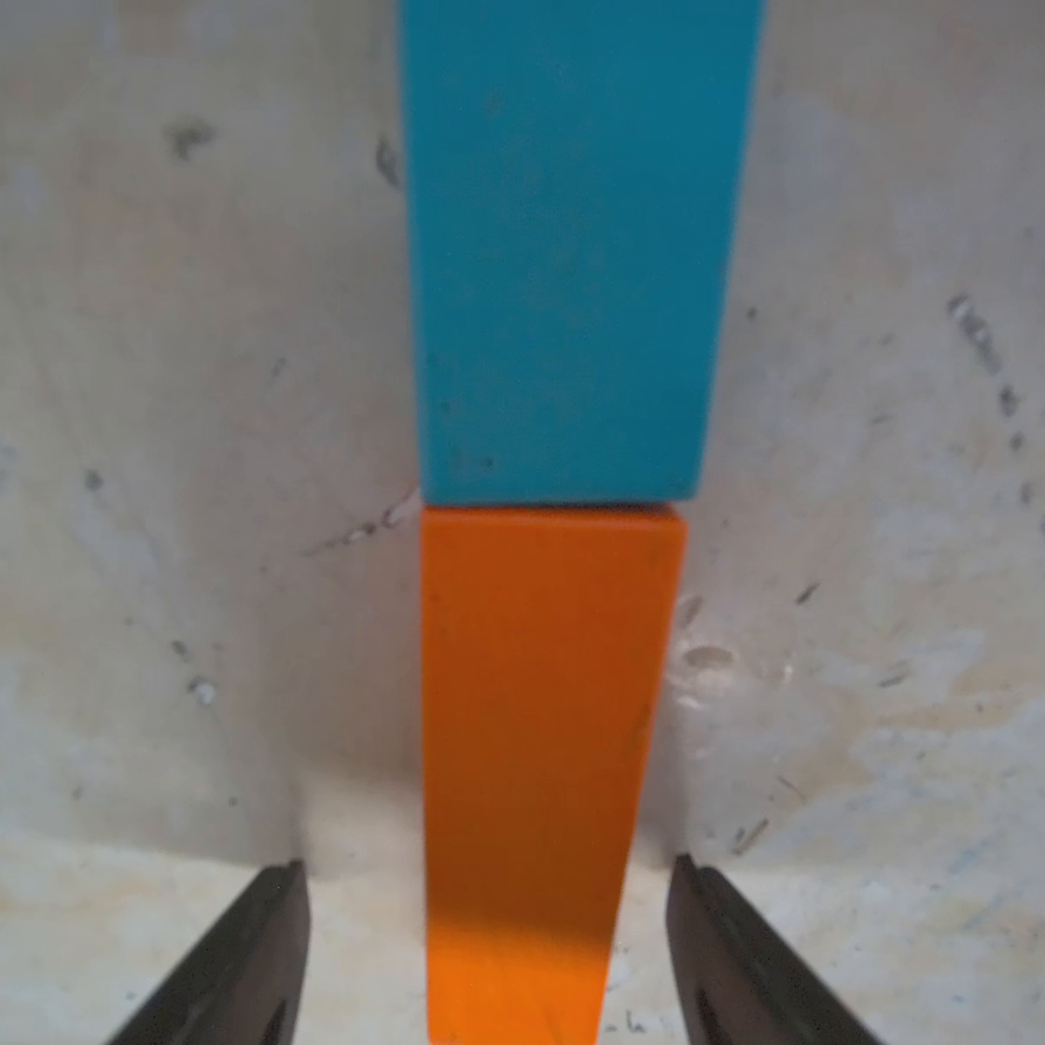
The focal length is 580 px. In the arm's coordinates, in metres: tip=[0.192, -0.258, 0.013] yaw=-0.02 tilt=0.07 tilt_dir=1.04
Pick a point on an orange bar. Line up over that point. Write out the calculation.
Orange bar: at (548, 585)
Where the gripper would land: (473, 885)
Error right in the picture: about 0.008 m
Error up in the picture: about 0.057 m
Picture right, in the arm's axes = (cos(yaw), sin(yaw)) = (cos(-0.02), sin(-0.02)) = (1.000, -0.020)
Picture up, in the arm's axes = (-sin(yaw), cos(yaw)) = (0.020, 1.000)
Move = error right * picture right + error up * picture up = 0.008 * (1.000, -0.020) + 0.057 * (0.020, 1.000) = (0.009, 0.057) m
New position = tip + move = (0.192, -0.258) + (0.009, 0.057) = (0.201, -0.201) m
Length of the move = sqrt(0.009^2 + 0.057^2) = 0.058 m
Lined up before the move (within 0.02 m)? 0.058 >= 0.02, so no
